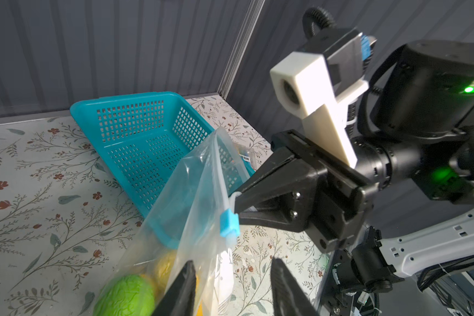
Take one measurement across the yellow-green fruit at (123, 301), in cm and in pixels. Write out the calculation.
True size ≈ 6.3 cm
Edges: (97, 301), (154, 301)
Size in pixels = 154 − 97 = 57 px
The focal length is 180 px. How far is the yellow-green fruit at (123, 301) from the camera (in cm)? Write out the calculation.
Distance = focal length × true size ÷ size in pixels = 180 × 6.3 ÷ 57 = 19.9 cm
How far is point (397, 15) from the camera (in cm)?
48.7
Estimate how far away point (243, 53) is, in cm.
78.7
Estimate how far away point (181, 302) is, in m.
0.069
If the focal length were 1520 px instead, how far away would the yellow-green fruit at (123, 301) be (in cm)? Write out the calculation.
Distance = focal length × true size ÷ size in pixels = 1520 × 6.3 ÷ 57 = 168.0 cm
